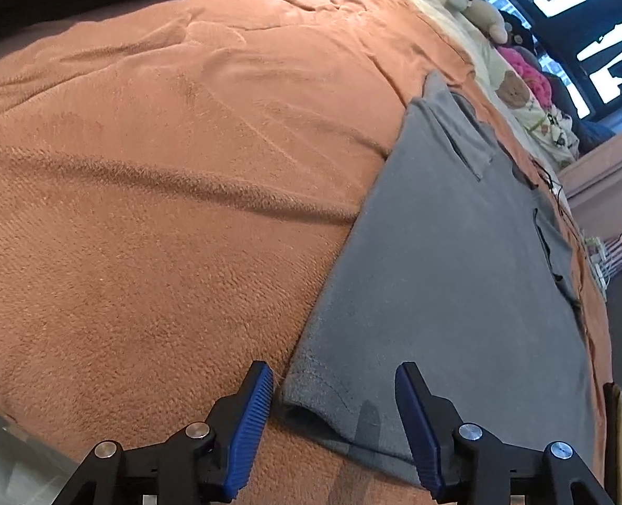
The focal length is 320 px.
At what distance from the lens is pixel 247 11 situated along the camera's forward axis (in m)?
0.268

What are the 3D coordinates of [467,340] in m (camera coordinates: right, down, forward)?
(0.112, 0.062, 0.204)

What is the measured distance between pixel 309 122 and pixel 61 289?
7.18 inches

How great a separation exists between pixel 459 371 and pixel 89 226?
0.218 metres

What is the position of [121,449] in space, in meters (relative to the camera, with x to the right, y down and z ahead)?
(-0.051, 0.049, 0.061)

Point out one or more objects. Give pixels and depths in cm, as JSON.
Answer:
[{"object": "orange blanket", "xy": [144, 174], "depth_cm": 12.0}]

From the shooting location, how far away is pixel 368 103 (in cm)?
29.5

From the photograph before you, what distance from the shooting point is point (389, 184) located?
227mm

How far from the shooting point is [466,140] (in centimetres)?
44.8

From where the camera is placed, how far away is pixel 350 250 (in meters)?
0.171

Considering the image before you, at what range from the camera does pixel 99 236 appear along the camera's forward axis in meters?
0.098

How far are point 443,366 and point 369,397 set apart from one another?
0.230 feet

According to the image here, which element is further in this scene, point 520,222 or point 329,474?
point 520,222

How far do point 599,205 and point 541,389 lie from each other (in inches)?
74.25

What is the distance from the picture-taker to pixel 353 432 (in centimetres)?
12.0

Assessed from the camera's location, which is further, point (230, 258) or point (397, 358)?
point (397, 358)

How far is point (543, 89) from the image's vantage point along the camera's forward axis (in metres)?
1.275

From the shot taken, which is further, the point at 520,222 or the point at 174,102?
the point at 520,222
